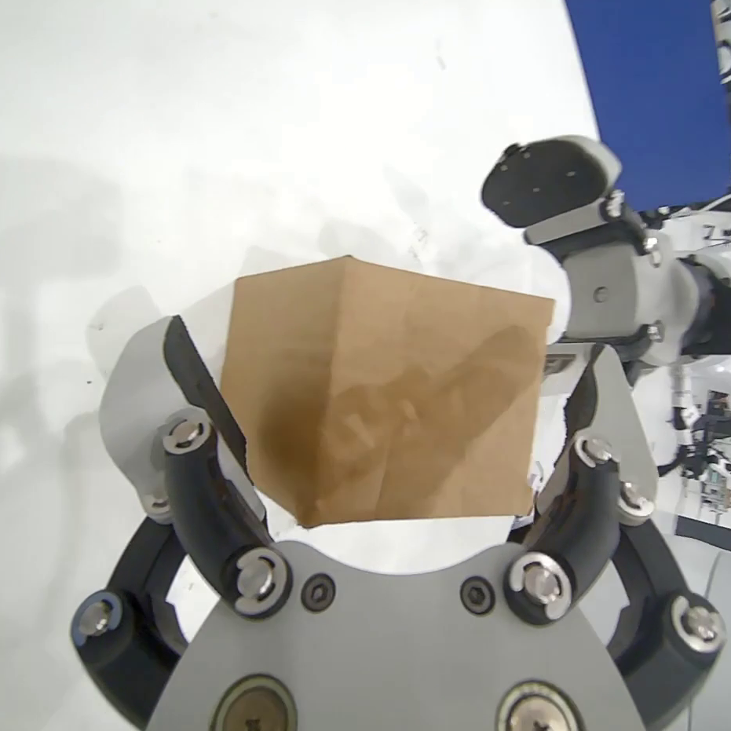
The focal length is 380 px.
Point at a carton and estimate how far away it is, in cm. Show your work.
Pixel: (383, 411)
Edge pixels: (366, 521), (394, 268)
Size in the image = √((394 - 366)² + (521 - 268)²) = 255 px
Physical size ≈ 7.8 cm
Depth = focal length · physical size / size in the image = 380 · 7.8 / 255 = 11.6 cm
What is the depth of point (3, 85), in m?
0.111
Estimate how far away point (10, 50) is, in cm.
11.1
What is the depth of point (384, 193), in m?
0.233
